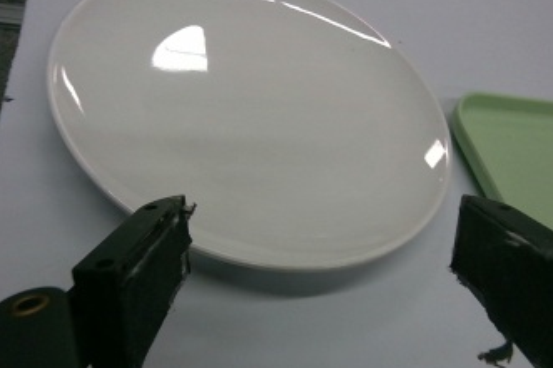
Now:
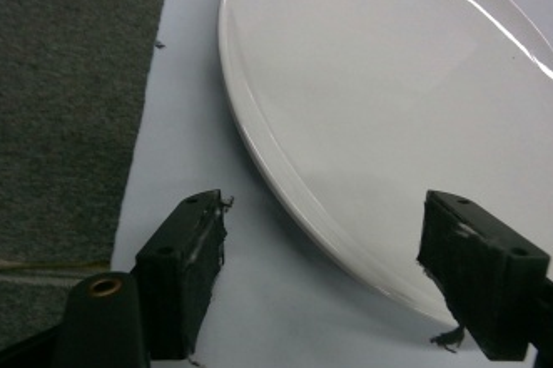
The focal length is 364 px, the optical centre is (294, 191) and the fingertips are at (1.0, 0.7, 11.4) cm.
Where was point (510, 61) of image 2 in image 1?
[352, 49]
